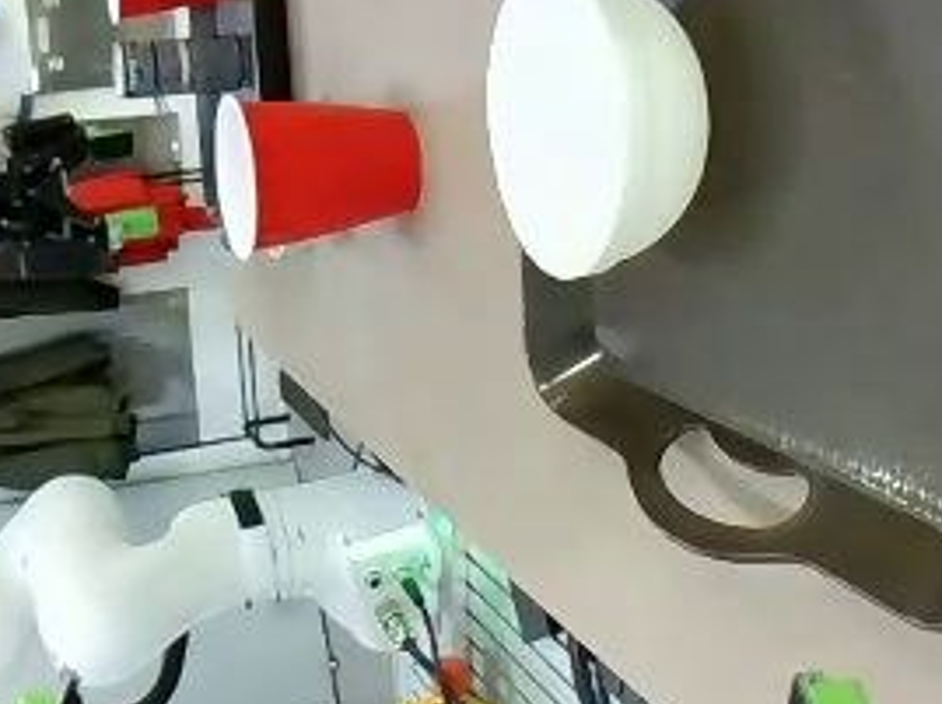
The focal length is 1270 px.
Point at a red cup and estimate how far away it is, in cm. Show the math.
Pixel: (306, 169)
Endpoints: (318, 106), (318, 236)
Size in the image = 236 − 106 = 130 px
Real size ≈ 7.5 cm
Depth = focal length × real size ÷ size in the image = 1270 × 7.5 ÷ 130 = 73.3 cm
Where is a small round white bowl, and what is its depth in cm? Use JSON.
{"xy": [593, 71], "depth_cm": 40.6}
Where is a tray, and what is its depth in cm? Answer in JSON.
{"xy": [828, 323], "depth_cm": 39.2}
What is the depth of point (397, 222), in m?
0.800
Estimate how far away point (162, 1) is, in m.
1.095
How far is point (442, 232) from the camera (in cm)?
72.1
